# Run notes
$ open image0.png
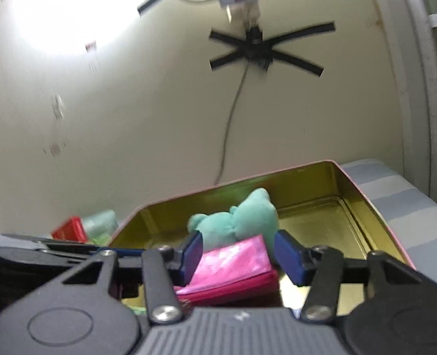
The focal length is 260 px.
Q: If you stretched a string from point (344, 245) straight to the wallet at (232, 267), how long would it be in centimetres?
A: 13.4cm
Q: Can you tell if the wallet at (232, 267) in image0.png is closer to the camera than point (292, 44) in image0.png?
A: Yep
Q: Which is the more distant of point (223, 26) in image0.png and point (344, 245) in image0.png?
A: Point (223, 26) in image0.png
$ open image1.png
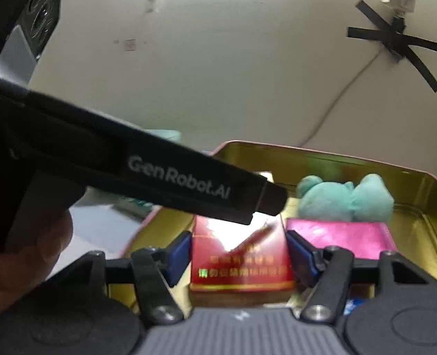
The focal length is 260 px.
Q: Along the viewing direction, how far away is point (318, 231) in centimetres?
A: 19.8cm
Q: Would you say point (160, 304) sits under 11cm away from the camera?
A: Yep
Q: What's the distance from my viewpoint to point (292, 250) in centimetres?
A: 11.8cm
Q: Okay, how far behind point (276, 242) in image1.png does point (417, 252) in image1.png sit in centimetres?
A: 9.7cm
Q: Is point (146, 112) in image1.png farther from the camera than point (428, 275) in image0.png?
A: Yep
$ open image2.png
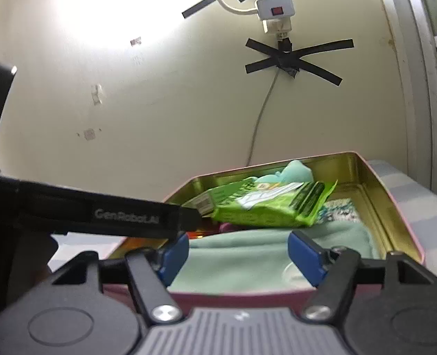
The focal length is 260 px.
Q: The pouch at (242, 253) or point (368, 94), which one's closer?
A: The pouch at (242, 253)
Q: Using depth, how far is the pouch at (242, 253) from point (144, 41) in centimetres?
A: 48.6cm
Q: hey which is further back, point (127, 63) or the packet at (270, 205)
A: Point (127, 63)
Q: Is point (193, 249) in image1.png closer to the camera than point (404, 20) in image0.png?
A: Yep
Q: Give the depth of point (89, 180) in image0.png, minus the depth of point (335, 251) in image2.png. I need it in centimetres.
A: 45.0cm
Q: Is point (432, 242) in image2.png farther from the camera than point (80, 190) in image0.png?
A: Nope
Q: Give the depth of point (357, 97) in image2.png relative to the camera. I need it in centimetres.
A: 45.7cm
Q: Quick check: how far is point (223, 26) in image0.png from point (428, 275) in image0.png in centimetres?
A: 45.3cm
